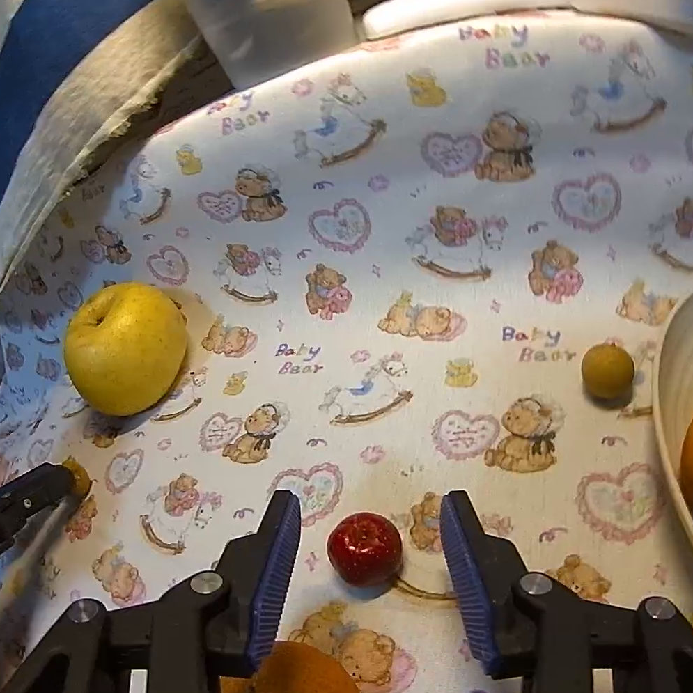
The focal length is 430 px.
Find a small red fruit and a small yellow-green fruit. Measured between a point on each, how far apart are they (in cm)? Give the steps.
Small red fruit: at (364, 547), depth ≈ 14.0 cm
Small yellow-green fruit: at (607, 371), depth ≈ 15.6 cm
Difference across the image ≈ 11.7 cm
Depth difference = 15.6 − 14.0 = 1.6 cm
Straight-line distance = √(difference across the image² + depth difference²) = √(11.7² + 1.6²) = 11.8 cm
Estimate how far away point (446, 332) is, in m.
0.223
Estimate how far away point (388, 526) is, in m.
0.145
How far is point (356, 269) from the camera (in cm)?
24.1
